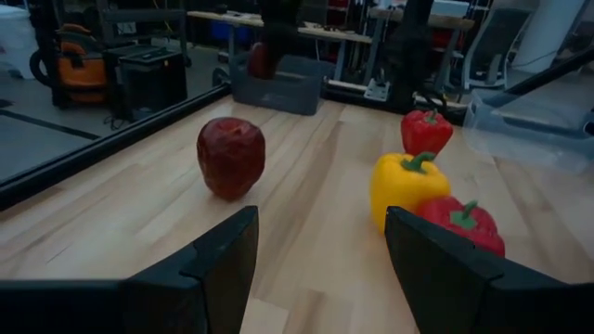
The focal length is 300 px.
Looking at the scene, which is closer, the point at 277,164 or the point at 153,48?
the point at 277,164

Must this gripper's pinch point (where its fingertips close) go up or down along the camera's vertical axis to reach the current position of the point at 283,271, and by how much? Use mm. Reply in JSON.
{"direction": "down", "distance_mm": 69}

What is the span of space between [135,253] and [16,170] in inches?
79.94

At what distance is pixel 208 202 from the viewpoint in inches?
13.00

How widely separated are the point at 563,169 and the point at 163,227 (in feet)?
2.00

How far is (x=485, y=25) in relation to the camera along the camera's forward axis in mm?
2302

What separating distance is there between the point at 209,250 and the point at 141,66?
235.3 cm

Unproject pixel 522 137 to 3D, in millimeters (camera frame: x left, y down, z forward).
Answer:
(-369, -53, 493)

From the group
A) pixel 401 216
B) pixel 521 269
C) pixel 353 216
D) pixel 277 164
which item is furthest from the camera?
pixel 277 164

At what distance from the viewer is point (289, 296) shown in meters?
0.24

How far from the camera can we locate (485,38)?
235.4 centimetres

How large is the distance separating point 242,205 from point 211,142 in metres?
0.08

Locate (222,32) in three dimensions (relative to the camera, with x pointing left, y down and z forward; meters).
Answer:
(1.036, -1.851, 4.040)

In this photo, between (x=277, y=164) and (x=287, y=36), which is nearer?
(x=277, y=164)

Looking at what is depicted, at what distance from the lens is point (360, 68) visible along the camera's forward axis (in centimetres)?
315.0

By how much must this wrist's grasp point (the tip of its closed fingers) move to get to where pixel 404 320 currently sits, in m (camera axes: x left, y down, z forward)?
(-0.071, 0.098, 0.122)

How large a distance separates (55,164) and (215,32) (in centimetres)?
423.9

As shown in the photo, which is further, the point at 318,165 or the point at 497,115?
the point at 497,115

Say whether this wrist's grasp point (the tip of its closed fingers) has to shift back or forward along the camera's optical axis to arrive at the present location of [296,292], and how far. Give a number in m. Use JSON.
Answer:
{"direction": "forward", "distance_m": 0.133}

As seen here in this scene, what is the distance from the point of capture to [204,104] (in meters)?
0.58

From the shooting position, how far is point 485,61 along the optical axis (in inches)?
96.55

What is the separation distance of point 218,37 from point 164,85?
7.316 feet

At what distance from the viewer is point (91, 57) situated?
7.541 feet

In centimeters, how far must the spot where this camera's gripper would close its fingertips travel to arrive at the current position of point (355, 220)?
23.0

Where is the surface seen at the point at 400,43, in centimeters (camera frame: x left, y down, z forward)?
(-20.0, -25.0, 59.1)

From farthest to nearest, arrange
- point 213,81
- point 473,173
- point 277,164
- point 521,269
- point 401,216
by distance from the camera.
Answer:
point 213,81
point 473,173
point 277,164
point 401,216
point 521,269

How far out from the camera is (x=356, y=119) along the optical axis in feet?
1.97
